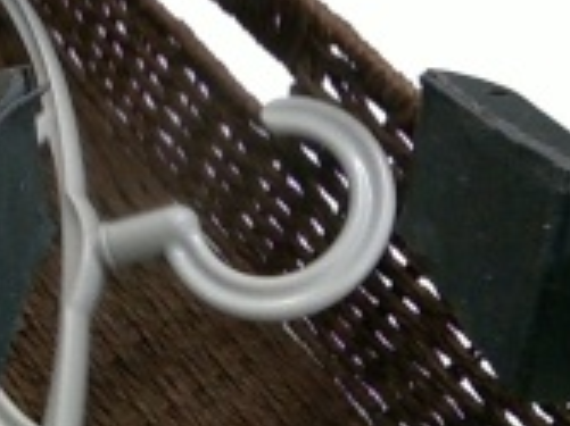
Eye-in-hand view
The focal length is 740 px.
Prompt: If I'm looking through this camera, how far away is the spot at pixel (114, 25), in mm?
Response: I'd estimate 284 mm.

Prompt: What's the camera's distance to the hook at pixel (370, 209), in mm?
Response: 221 mm or so.

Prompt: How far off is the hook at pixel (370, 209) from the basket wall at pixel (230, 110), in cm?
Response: Close to 6.5 cm.

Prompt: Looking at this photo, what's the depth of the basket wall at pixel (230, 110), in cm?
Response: Roughly 25.5 cm from the viewpoint.

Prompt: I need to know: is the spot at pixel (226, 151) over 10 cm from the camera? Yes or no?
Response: yes

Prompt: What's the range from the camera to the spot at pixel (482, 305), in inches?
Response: 4.0 in or so.

